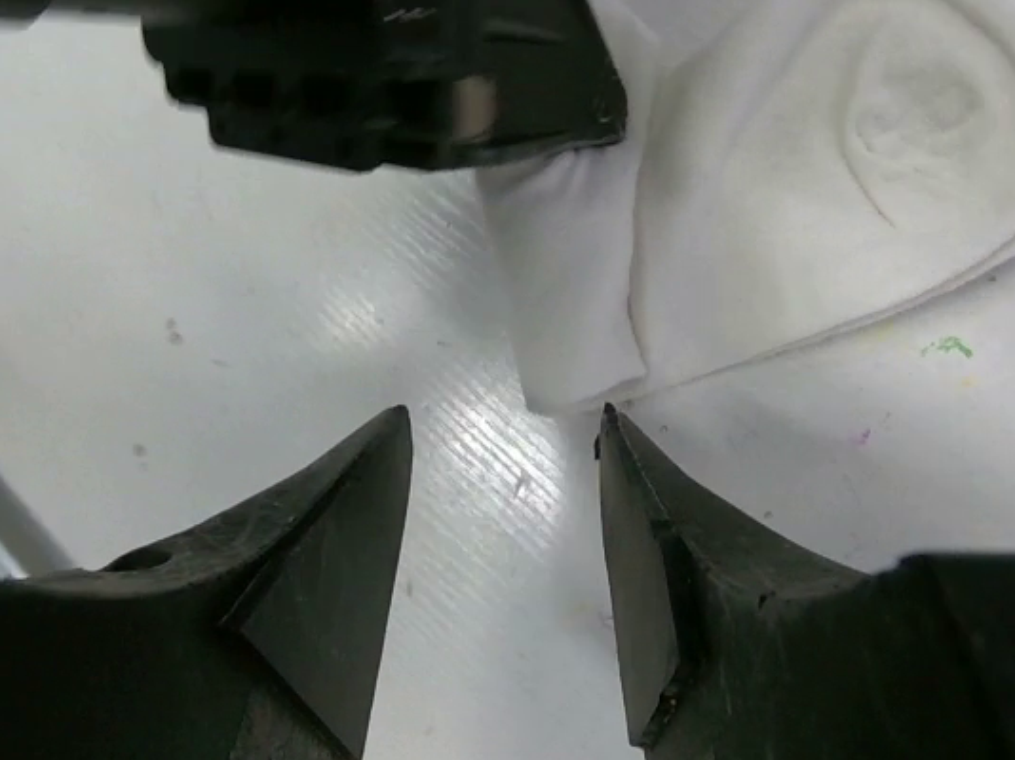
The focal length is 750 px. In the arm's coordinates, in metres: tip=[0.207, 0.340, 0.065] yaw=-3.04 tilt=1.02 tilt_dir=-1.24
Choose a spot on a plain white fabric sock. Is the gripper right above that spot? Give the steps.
Plain white fabric sock: at (875, 141)
Going straight down, the gripper lands at: (584, 427)
Gap right in the image: about 0.075 m
Gap up in the image: about 0.071 m
Image right, in the arm's axes = (cos(yaw), sin(yaw)) = (cos(-3.04), sin(-3.04)) = (-0.995, -0.101)
Image up, in the arm's axes = (-sin(yaw), cos(yaw)) = (0.101, -0.995)
Move = gap right * image right + gap up * image up = 0.075 * (-0.995, -0.101) + 0.071 * (0.101, -0.995) = (-0.067, -0.078) m
Target = tip + move = (0.207, 0.340) + (-0.067, -0.078) = (0.140, 0.262) m
Length of the move = sqrt((-0.067)^2 + (-0.078)^2) = 0.103 m
Lined up (within 0.02 m)? 0.103 >= 0.02, so no
